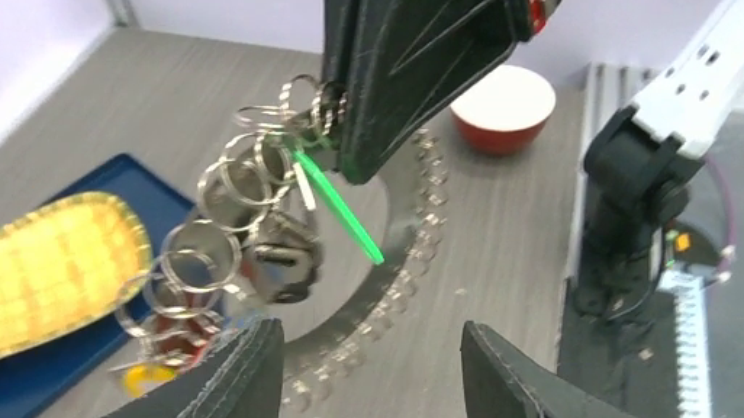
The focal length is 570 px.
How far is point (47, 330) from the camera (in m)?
0.52
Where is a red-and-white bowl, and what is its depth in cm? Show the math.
Pixel: (503, 112)
Edges: (467, 141), (546, 80)
Size in pixels = √((546 − 467)² + (141 − 80)²) = 100 px
Physical size ≈ 11.7 cm
Depth = focal length × physical size / size in pixels = 570 × 11.7 / 100 = 66.7 cm
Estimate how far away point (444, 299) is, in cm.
55.2
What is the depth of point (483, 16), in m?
0.20
